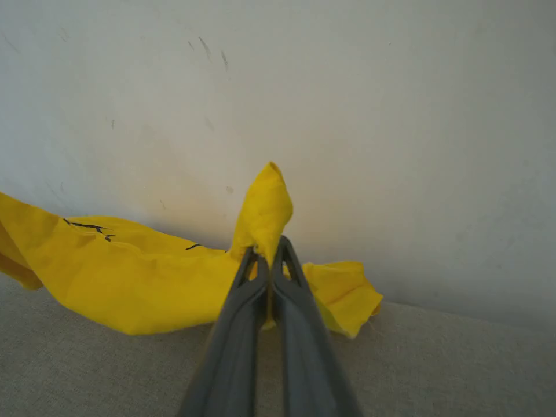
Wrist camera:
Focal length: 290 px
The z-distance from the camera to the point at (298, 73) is 24 centimetres.
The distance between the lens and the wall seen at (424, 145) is 24 centimetres.
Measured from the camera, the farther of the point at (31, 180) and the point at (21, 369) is the point at (31, 180).
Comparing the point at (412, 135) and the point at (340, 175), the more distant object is the point at (340, 175).
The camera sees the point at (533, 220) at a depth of 25 centimetres.
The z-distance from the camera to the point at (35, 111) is 37 centimetres.
